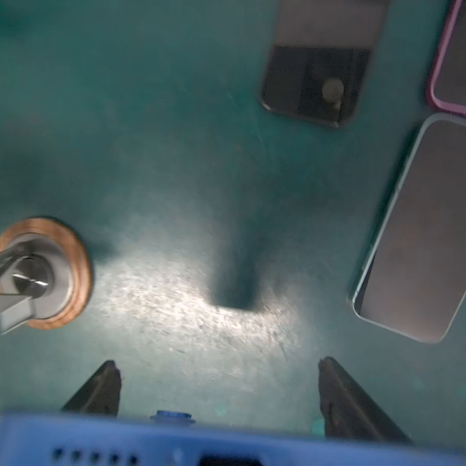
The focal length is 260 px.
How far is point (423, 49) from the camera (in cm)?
18.6
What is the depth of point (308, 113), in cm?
19.8
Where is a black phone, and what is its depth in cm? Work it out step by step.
Pixel: (327, 34)
Edges: (273, 43), (369, 65)
Span in the image = sqrt((369 - 273)^2 + (65 - 43)^2) = 98 px
True span: about 7.1 cm
Distance = focal length * true span / span in the image = 260 * 7.1 / 98 = 18.8 cm
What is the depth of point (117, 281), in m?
0.231
